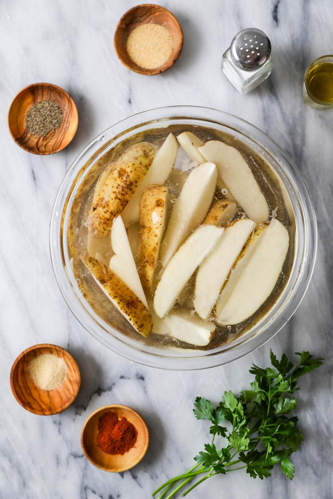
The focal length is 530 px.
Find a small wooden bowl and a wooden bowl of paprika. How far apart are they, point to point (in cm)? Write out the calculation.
Small wooden bowl: at (38, 394), depth ≈ 54.8 cm
Wooden bowl of paprika: at (115, 438), depth ≈ 53.8 cm
Difference across the image ≈ 9.0 cm
Depth difference = 54.8 - 53.8 = 1.0 cm
Straight-line distance = sqrt(difference across the image^2 + depth difference^2) = sqrt(9.0^2 + 1.0^2) = 9.1 cm
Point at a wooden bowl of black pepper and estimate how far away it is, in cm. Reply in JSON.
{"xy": [42, 119], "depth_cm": 53.4}
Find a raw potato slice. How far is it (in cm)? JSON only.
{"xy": [151, 231], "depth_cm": 45.5}
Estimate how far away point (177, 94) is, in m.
0.531
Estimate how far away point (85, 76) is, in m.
0.537
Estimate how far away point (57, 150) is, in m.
0.530
